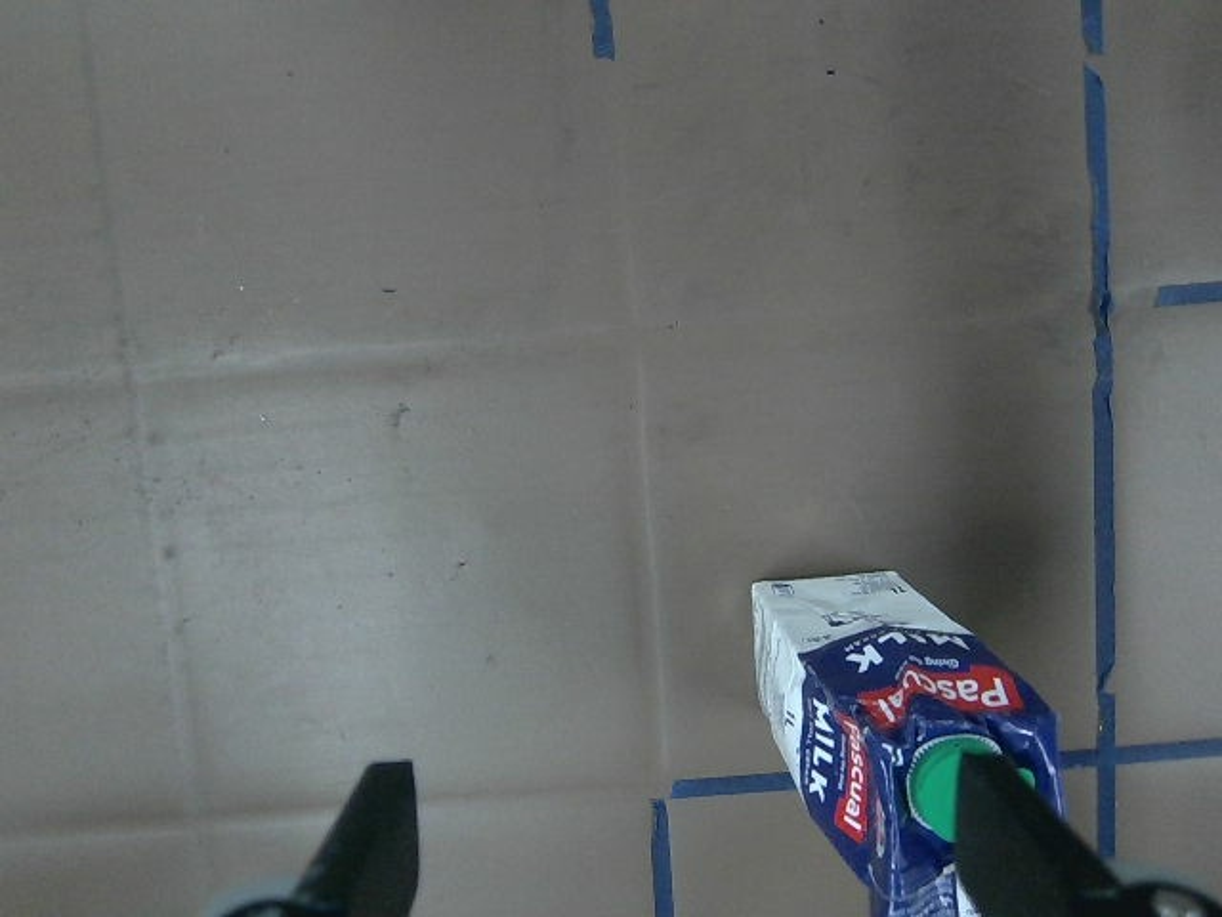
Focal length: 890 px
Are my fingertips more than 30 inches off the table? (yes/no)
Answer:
No.
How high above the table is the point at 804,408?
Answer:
About 0.0 inches.
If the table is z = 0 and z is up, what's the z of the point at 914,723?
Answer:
About 7.1 inches.
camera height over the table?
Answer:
About 17.4 inches.
